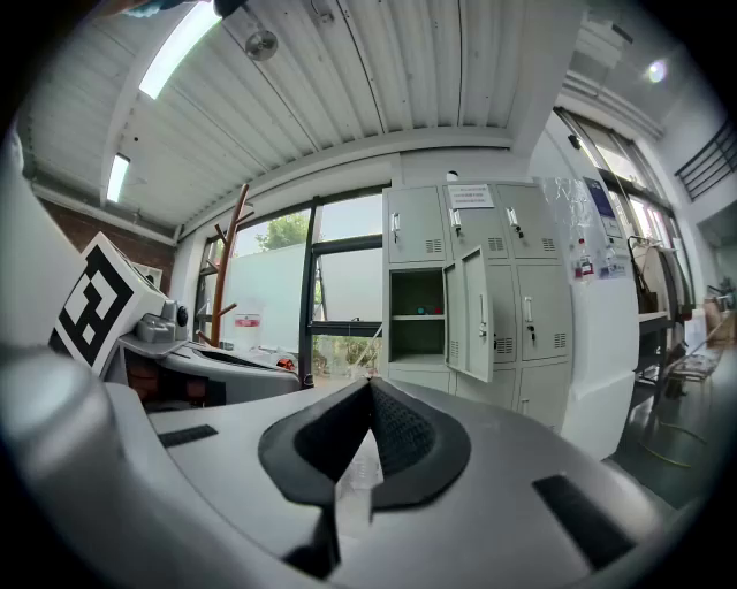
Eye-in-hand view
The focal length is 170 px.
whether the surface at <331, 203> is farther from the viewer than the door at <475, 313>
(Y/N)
Y

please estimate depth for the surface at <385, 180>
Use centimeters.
The depth is 168.5 cm.

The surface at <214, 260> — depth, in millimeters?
It's about 2521 mm away.

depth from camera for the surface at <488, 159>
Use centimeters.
That's 116.9 cm.

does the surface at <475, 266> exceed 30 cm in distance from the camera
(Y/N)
Y

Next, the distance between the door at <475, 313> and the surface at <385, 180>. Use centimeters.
Close to 174.7 cm.

